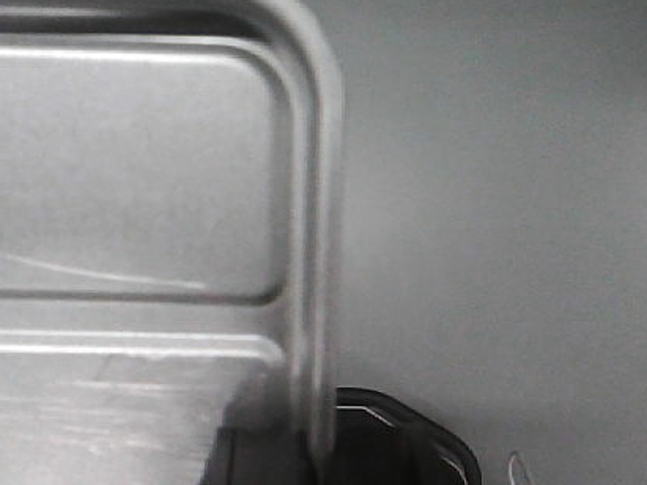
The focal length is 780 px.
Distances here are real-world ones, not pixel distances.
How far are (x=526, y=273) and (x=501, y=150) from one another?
16.0 centimetres

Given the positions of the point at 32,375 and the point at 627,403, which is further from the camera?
the point at 627,403

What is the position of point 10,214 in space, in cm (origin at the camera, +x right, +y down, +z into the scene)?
(-4.7, -0.4, 11.7)

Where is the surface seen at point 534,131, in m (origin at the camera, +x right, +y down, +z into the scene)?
(0.268, -0.141, 1.003)

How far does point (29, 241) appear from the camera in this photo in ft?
0.39

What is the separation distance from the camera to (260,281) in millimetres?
120

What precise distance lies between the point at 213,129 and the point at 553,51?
37.94 inches

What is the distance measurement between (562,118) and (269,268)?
0.95m

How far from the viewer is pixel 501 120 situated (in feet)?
3.29

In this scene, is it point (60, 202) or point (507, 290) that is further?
point (507, 290)

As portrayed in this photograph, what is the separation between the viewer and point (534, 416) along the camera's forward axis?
99.6 centimetres

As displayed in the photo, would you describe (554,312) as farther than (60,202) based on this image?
Yes

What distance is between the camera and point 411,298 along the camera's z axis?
1001 mm

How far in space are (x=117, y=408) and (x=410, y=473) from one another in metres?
0.06

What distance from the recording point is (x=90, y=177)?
115 mm

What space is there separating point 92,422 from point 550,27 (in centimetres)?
96.4

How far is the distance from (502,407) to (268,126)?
3.085 ft

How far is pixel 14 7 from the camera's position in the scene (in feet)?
0.35

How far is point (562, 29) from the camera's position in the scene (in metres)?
1.00

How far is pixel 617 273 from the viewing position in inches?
39.92

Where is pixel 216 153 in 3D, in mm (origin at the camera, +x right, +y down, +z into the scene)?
(-16, -13, 114)
